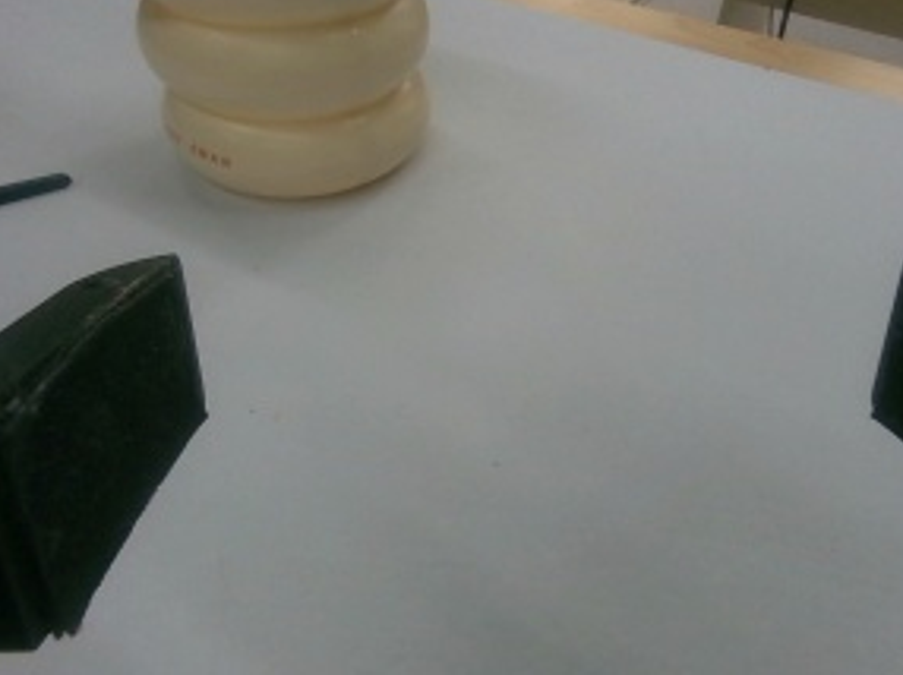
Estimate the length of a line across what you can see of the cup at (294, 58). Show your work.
Physical size ~ 9.2 cm
Edges: (146, 58), (421, 58)
Size in the image = 421 - 146 = 275 px
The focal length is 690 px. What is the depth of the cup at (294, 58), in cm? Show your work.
Depth = focal length * physical size / size in the image = 690 * 9.2 / 275 = 23.1 cm
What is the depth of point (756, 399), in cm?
19.5
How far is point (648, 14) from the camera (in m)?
0.470
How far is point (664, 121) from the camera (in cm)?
31.6
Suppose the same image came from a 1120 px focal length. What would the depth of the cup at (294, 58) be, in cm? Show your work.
Depth = focal length * physical size / size in the image = 1120 * 9.2 / 275 = 37.5 cm
